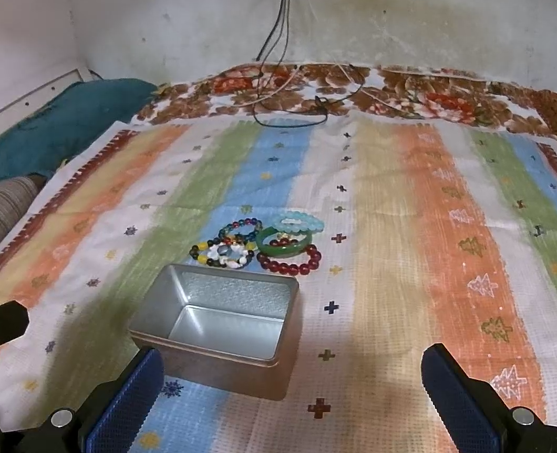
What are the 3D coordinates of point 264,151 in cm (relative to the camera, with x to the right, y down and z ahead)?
(-2.9, -15.5, 65.6)

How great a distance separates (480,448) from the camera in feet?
0.18

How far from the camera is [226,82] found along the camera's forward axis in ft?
3.35

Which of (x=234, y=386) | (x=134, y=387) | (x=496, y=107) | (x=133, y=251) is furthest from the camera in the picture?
(x=496, y=107)

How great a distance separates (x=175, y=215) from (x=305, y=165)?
246 mm

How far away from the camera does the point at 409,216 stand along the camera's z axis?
1.435 feet

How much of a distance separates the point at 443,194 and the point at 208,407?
456mm

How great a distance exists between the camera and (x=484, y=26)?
29.02 inches

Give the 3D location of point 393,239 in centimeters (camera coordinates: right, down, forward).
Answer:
(15.0, 1.5, 40.3)

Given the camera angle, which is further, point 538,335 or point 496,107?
point 496,107

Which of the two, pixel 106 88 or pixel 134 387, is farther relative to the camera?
pixel 106 88

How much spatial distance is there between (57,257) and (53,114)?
62.7 cm

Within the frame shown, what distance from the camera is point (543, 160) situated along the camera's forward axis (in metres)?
0.57

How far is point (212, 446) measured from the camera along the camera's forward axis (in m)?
0.22

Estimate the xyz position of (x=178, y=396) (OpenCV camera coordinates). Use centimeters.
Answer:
(-9.6, 15.5, 26.2)

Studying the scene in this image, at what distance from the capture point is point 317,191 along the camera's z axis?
506mm

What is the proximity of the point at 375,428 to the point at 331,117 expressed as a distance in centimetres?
71.0

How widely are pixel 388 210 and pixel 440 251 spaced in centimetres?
10.2

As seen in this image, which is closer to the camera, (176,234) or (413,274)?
(413,274)

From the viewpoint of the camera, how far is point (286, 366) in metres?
0.25

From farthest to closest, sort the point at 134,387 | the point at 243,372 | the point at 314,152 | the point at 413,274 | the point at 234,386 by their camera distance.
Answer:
the point at 314,152
the point at 413,274
the point at 234,386
the point at 243,372
the point at 134,387

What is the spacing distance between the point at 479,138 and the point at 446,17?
47.0cm

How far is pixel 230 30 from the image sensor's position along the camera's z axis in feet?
3.16
